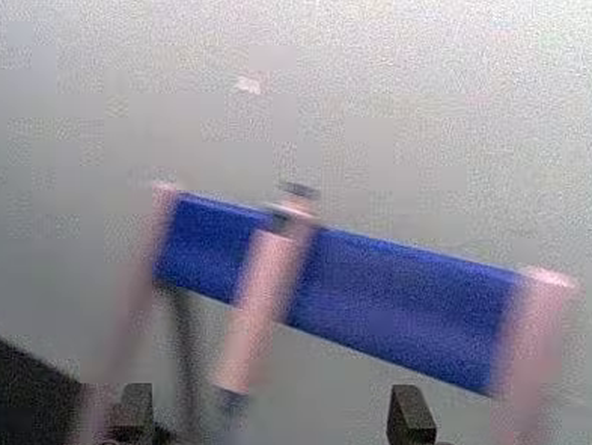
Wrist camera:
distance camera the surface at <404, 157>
47.1 centimeters.
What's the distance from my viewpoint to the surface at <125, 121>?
62.2 centimeters.
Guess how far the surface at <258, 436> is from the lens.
56.2 centimeters.
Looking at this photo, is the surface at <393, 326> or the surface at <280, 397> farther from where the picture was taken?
The surface at <280, 397>.
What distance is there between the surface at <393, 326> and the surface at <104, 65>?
44.7 centimeters.
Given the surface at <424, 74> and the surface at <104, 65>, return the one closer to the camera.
The surface at <424, 74>.
